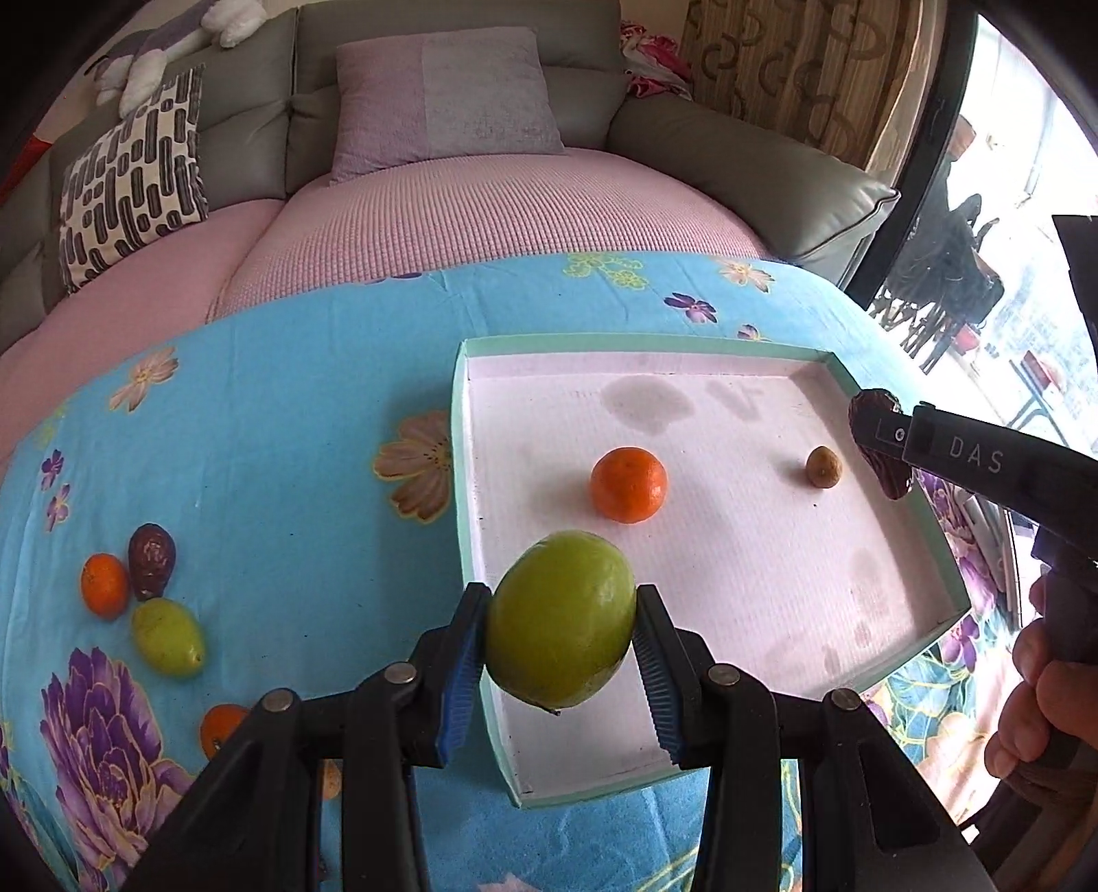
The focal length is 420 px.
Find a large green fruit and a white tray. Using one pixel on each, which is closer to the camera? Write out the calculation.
Large green fruit: pixel (560, 618), depth ~ 9.2 cm
White tray: pixel (790, 591), depth ~ 19.4 cm
Compare the depths: 9.2 < 19.4
Closer: large green fruit
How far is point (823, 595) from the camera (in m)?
0.19
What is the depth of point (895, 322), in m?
1.00
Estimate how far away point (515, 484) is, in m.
0.21
